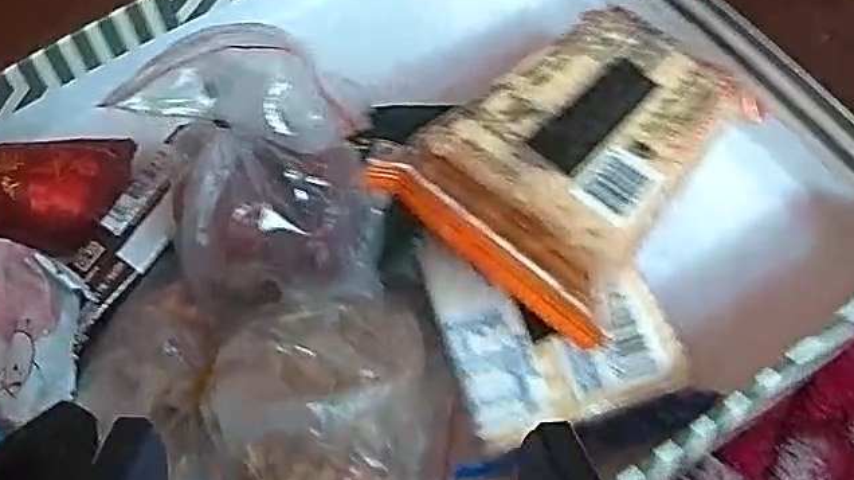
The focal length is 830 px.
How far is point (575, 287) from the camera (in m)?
0.184
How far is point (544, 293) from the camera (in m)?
0.185
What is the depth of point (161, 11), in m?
0.288
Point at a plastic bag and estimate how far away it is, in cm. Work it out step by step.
Pixel: (278, 213)
Endpoints: (198, 32), (318, 293)
Span in the image = √((318 − 198)² + (293 − 32)²) = 287 px
Real span ≈ 6.9 cm
Depth = focal length × real span ÷ span in the image = 830 × 6.9 ÷ 287 = 20.0 cm
